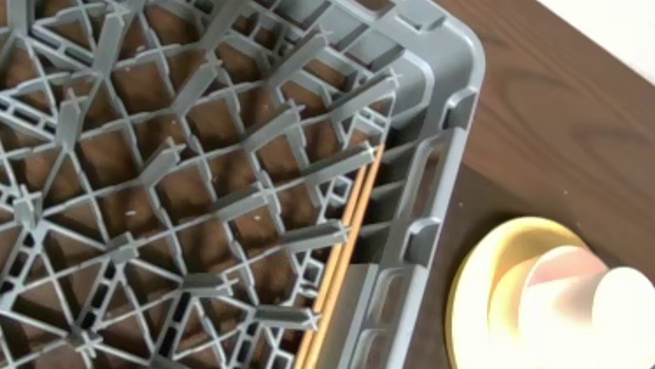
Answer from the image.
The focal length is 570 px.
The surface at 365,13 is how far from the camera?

401 mm

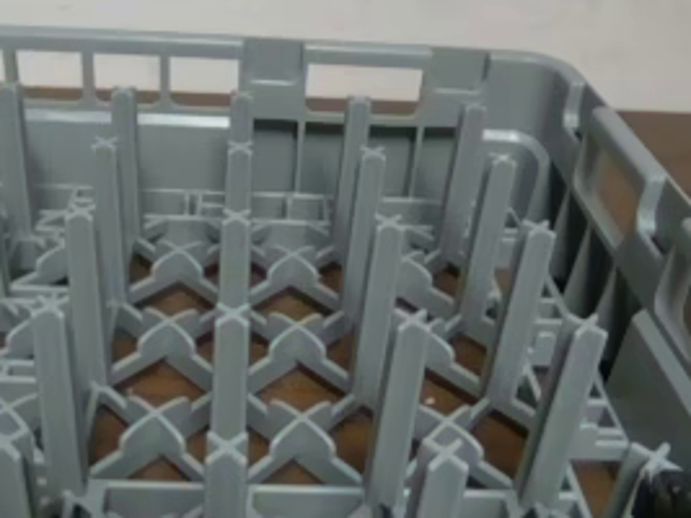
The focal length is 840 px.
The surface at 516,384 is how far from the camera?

337 mm

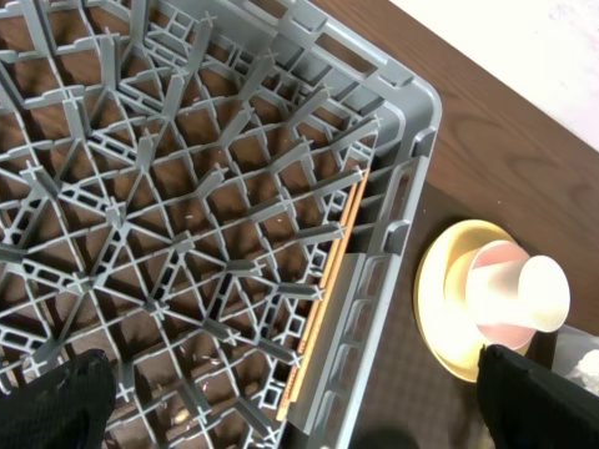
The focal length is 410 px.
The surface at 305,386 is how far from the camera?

360 mm

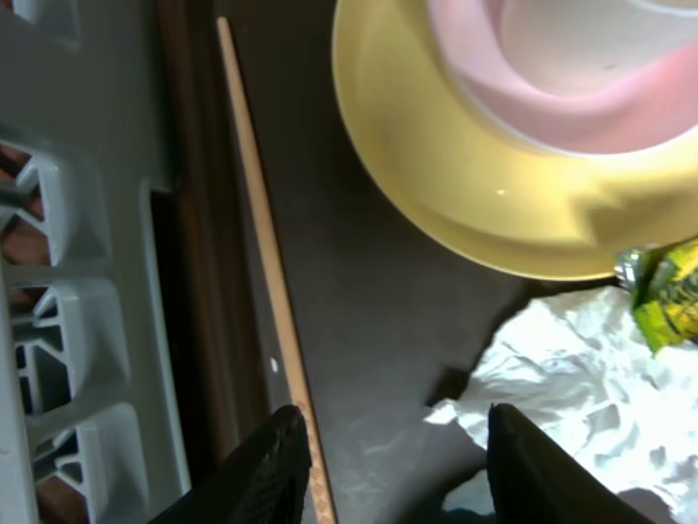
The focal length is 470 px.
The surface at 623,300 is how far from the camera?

185 mm

